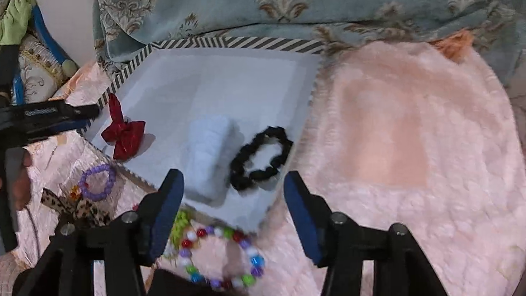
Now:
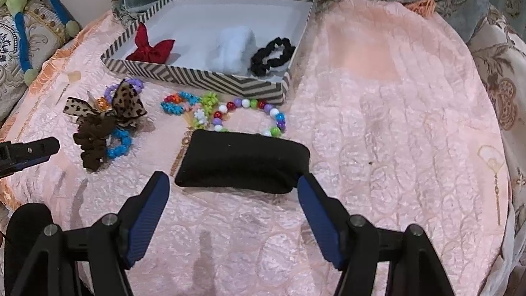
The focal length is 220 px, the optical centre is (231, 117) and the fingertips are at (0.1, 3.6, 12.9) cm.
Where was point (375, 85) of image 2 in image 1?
[395, 197]
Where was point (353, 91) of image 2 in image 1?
[364, 211]
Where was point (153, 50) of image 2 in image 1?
[126, 130]
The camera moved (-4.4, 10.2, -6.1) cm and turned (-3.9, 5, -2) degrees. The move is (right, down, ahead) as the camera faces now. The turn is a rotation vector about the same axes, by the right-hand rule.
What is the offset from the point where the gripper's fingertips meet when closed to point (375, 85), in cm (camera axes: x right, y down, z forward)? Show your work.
Same point in image 1: (395, 197)
Lens distortion: too large to triangulate
Depth by eye ≈ 21.7 cm
Right of the camera ≈ 16.9 cm
Down from the camera ≈ -3.8 cm
From the fingertips = (right, down, depth) − fingertips = (16.9, -3.8, 21.7) − (0.1, 3.6, 12.9) = (16.8, -7.4, 8.8) cm
Between the fingers? no
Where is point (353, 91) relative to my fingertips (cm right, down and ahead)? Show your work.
Same point in image 1: (364, 211)
Lens distortion: too large to triangulate
Depth by eye ≈ 21.8 cm
Right of the camera ≈ 13.6 cm
Down from the camera ≈ -3.0 cm
From the fingertips = (right, down, depth) − fingertips = (13.6, -3.0, 21.8) − (0.1, 3.6, 12.9) = (13.5, -6.6, 8.9) cm
Between the fingers? no
